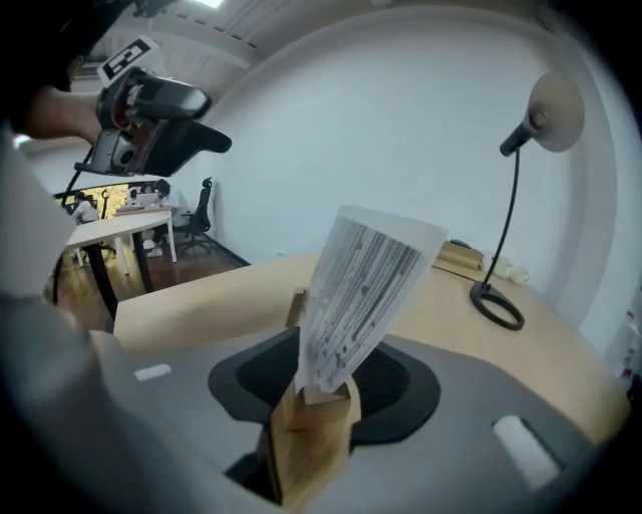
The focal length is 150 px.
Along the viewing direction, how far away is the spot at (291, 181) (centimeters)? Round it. approximately 115cm
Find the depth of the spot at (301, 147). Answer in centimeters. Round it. approximately 104cm
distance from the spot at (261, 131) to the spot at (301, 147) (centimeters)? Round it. approximately 69cm
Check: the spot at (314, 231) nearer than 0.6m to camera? no
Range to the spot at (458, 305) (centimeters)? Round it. approximately 24cm
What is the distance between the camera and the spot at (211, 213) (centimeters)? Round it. approximately 219cm
